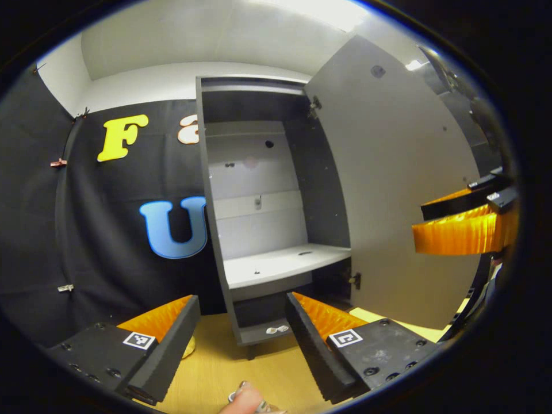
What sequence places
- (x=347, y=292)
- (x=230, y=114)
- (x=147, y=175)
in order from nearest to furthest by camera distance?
1. (x=347, y=292)
2. (x=230, y=114)
3. (x=147, y=175)

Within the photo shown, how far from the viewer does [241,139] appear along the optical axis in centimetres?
71.6

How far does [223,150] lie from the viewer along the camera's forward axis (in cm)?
68.8

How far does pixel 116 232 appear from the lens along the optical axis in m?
0.586

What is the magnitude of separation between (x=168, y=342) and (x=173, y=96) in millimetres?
1332

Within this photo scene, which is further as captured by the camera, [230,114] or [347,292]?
[230,114]

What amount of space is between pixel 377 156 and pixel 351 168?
99 mm

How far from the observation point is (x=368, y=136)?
0.369m

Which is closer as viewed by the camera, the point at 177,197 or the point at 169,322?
the point at 169,322

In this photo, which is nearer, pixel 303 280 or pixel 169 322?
pixel 169 322

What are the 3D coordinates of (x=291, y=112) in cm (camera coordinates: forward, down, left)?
(66.2, -43.1, -8.2)

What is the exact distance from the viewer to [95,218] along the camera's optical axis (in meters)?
0.541

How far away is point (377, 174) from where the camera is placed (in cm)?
37.7

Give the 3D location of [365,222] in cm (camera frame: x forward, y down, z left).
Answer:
(43.7, 4.4, -23.4)

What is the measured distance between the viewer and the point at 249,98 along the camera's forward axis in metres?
0.516

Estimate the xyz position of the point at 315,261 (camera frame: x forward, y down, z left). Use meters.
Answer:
(0.450, 0.158, -0.106)

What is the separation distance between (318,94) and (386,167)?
337mm

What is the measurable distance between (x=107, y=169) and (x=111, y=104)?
598 millimetres

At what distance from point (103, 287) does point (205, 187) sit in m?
0.823

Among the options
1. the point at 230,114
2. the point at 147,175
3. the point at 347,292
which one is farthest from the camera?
the point at 147,175

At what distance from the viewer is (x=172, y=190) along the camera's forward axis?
0.741 m

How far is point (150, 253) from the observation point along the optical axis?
64.7 cm

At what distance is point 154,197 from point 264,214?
503 mm
